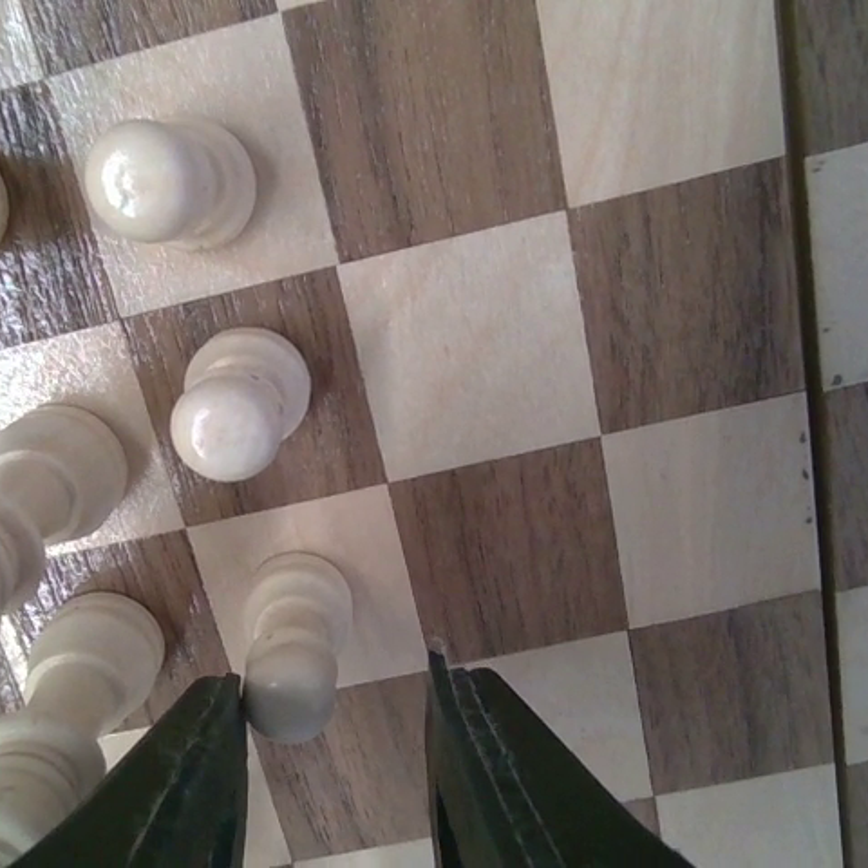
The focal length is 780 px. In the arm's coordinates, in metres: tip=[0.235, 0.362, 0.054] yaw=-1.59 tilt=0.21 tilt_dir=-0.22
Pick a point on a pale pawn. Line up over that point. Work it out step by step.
Pale pawn: pixel (297, 633)
Where the gripper would land: (350, 655)
Gap right in the picture ~ -0.006 m
Gap up in the picture ~ 0.009 m
Picture right, in the arm's axes = (cos(yaw), sin(yaw)) = (cos(-1.59), sin(-1.59)) = (-0.019, -1.000)
Picture up, in the arm's axes = (-sin(yaw), cos(yaw)) = (1.000, -0.019)
Move = gap right * picture right + gap up * picture up = -0.006 * (-0.019, -1.000) + 0.009 * (1.000, -0.019) = (0.009, 0.006) m
Goal = tip + move = (0.235, 0.362) + (0.009, 0.006) = (0.244, 0.368) m
Length of the move = sqrt(0.009**2 + 0.006**2) = 0.011 m
Lined up to begin with (within 0.02 m)? 0.011 < 0.02, so yes
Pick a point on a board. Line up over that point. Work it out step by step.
Board: pixel (689, 362)
Where the gripper would land: (350, 655)
Gap right in the picture ~ 0.046 m
Gap up in the picture ~ 0.041 m
Picture right, in the arm's axes = (cos(yaw), sin(yaw)) = (cos(-1.59), sin(-1.59)) = (-0.019, -1.000)
Picture up, in the arm's axes = (-sin(yaw), cos(yaw)) = (1.000, -0.019)
Move = gap right * picture right + gap up * picture up = 0.046 * (-0.019, -1.000) + 0.041 * (1.000, -0.019) = (0.040, -0.047) m
Goal = tip + move = (0.235, 0.362) + (0.040, -0.047) = (0.275, 0.315) m
Length of the move = sqrt(0.040**2 + (-0.047)**2) = 0.062 m
Lined up to begin with (within 0.02 m)? 0.062 >= 0.02, so no
